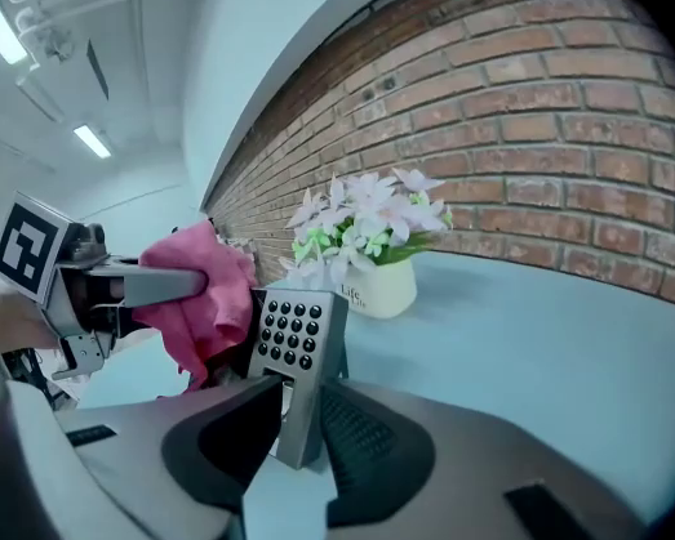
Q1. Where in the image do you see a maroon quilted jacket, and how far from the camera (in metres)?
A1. The camera can't see the maroon quilted jacket from here.

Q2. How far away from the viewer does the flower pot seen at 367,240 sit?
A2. Maybe 0.199 meters.

